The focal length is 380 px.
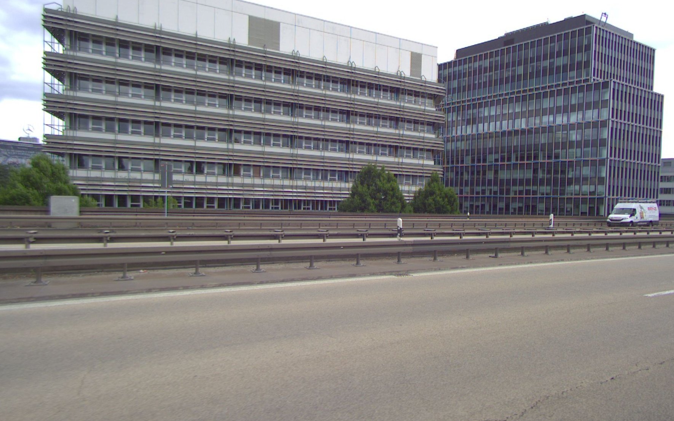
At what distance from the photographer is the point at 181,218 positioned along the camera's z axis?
2106 cm

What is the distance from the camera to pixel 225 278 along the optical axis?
7613 mm

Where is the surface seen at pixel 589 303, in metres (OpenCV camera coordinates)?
(4.21, 1.49, 6.17)

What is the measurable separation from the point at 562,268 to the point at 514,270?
5.22 ft

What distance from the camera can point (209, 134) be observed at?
48.2m

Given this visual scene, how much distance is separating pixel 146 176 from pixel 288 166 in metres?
17.7

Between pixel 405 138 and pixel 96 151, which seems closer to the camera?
pixel 96 151

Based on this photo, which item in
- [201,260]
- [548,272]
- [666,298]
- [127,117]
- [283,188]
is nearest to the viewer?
[666,298]

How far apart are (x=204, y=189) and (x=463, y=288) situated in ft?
144

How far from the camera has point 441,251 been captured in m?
12.1

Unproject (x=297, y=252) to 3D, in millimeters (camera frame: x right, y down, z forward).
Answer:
(-898, 923, 8691)

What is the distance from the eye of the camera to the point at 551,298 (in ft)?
21.3

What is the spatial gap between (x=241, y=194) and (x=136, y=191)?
11.8 meters

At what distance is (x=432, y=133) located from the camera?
204 ft

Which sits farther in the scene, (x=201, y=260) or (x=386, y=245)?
(x=386, y=245)

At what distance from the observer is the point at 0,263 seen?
6.30 m

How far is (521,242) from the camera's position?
1243 cm

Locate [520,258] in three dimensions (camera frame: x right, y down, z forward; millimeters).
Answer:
(5688, 1429, 11543)

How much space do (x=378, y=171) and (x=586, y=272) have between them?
29.0 m

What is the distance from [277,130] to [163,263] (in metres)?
44.5

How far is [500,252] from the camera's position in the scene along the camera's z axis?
12756 mm

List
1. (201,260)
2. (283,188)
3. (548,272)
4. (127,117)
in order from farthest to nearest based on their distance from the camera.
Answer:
(283,188), (127,117), (548,272), (201,260)

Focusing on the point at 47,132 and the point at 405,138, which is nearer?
the point at 47,132
